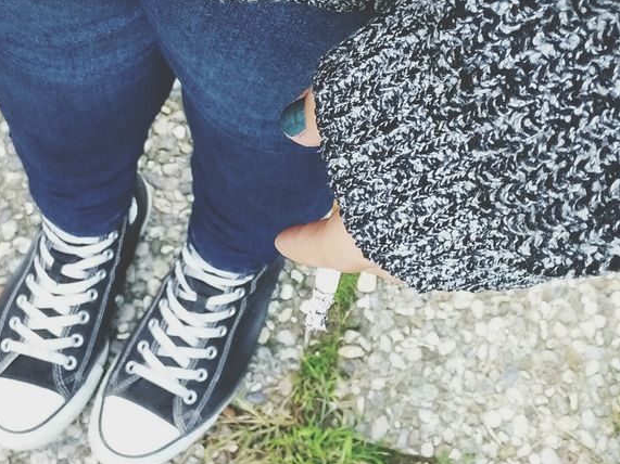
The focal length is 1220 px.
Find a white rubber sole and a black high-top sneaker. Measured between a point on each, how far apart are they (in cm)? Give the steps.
White rubber sole: pixel (68, 408), depth ≈ 101.4 cm
Black high-top sneaker: pixel (54, 331), depth ≈ 101.1 cm
Offset in the image plane ≈ 6.6 cm
Depth offset = 101.4 - 101.1 = 0.3 cm
Total distance = √(offset in the image plane² + depth offset²) = √(6.6² + 0.3²) = 6.6 cm
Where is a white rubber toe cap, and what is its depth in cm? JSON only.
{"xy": [20, 404], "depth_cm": 99.2}
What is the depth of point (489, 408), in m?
1.030
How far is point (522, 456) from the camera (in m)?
1.016
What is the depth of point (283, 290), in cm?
106.8
